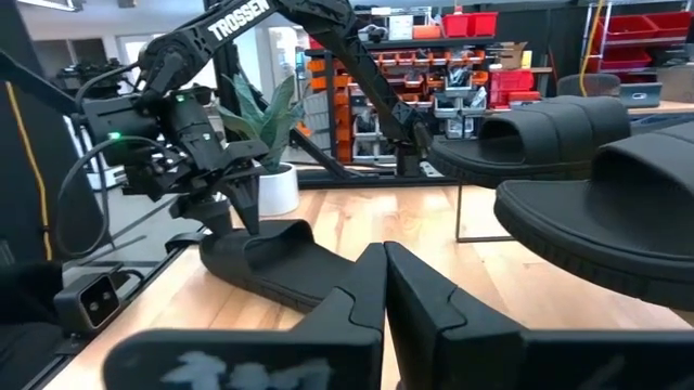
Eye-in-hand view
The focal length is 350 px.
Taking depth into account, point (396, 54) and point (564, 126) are 1.99 m apart.
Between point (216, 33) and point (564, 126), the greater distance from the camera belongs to point (216, 33).
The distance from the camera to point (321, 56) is 2.34 m.
